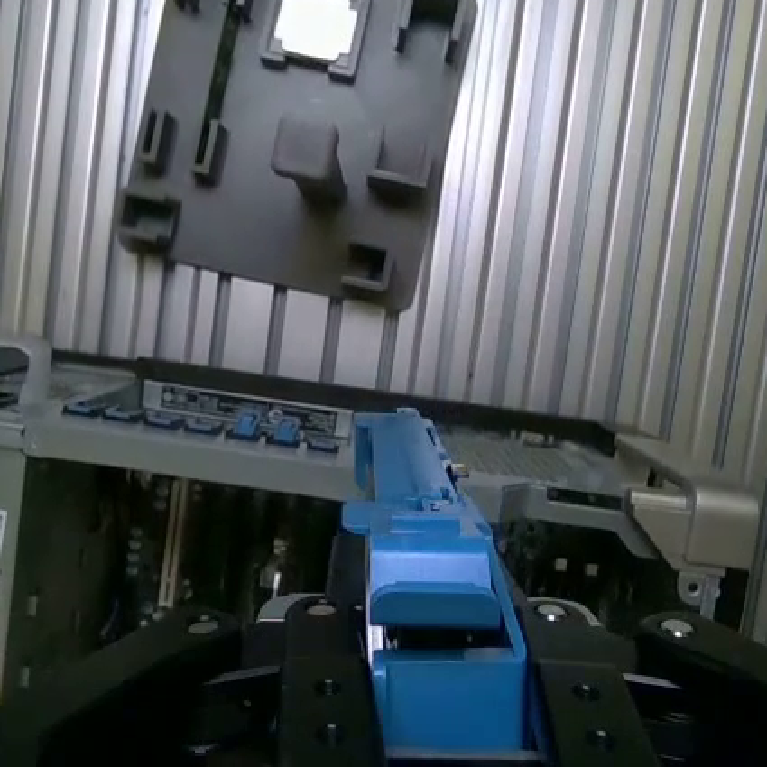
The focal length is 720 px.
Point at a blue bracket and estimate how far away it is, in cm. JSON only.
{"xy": [452, 699], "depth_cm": 10.2}
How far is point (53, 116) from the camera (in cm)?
49.1
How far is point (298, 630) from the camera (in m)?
0.109
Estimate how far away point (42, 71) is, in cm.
49.2
